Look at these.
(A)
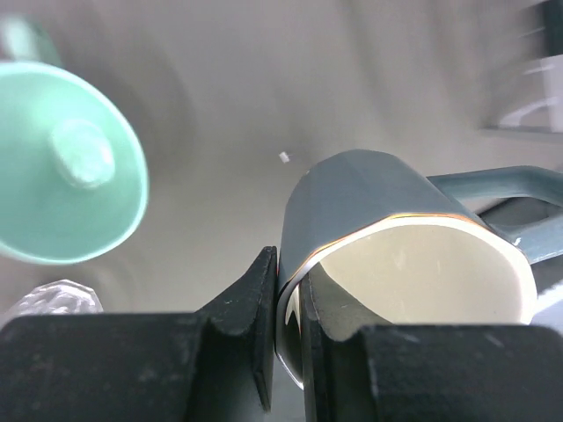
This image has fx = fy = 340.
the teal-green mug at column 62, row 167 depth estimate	21.1 cm
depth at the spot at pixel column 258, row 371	7.2 cm
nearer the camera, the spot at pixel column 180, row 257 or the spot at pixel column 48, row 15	the spot at pixel column 48, row 15
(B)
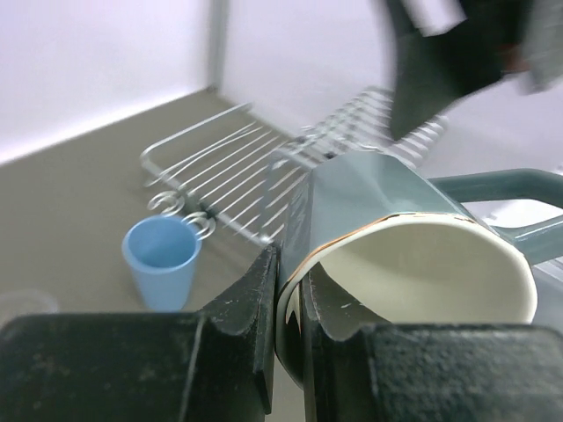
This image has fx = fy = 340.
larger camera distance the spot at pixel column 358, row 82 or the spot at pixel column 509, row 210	the spot at pixel column 358, row 82
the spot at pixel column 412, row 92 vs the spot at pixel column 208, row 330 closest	the spot at pixel column 208, row 330
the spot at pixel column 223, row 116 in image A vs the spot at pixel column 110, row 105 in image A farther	the spot at pixel column 223, row 116 in image A
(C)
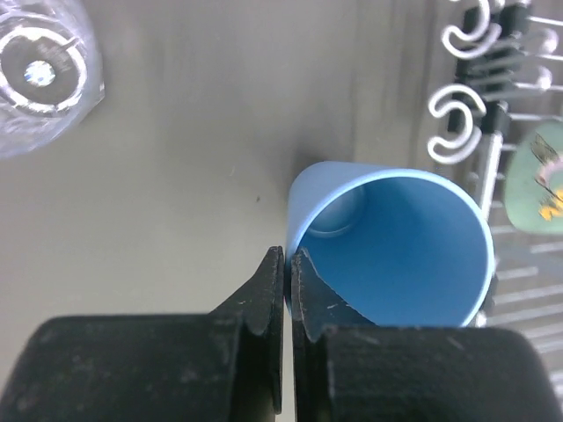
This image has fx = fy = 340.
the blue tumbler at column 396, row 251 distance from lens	20.2 cm
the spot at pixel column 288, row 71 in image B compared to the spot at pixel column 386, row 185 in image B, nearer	the spot at pixel column 386, row 185 in image B
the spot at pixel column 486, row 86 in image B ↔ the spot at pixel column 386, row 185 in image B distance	16.9 cm
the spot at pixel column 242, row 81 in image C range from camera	24.0 cm
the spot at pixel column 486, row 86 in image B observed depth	23.1 cm
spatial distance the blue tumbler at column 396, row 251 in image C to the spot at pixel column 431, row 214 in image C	3.9 cm
